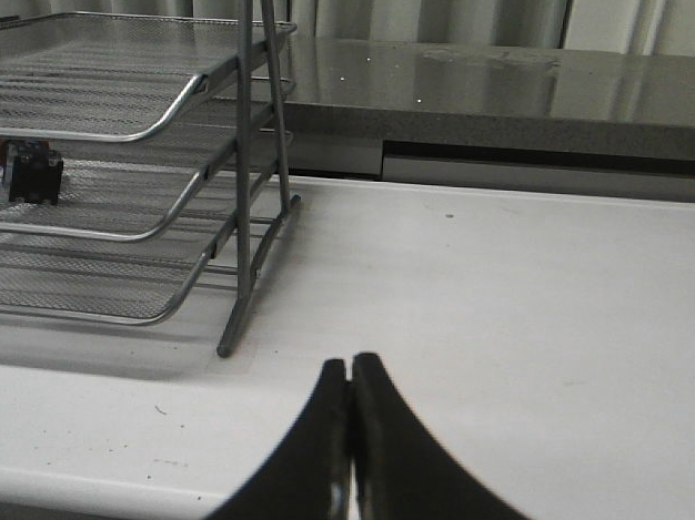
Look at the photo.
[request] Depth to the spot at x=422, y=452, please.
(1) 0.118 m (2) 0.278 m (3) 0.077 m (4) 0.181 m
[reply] 3
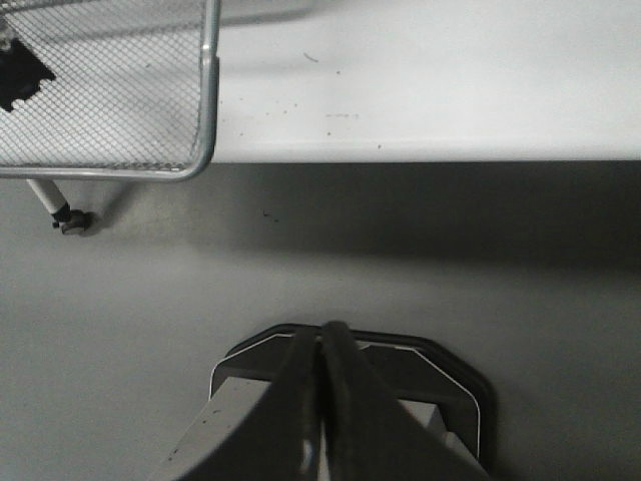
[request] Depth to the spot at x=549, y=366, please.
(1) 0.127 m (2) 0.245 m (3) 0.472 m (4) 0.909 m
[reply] 4
